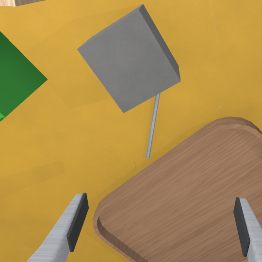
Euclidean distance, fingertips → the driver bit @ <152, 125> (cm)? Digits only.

9.6

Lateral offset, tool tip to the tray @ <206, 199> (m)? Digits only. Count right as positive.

0.037

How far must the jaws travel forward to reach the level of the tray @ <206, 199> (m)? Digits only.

0.094

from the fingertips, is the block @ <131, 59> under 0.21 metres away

yes

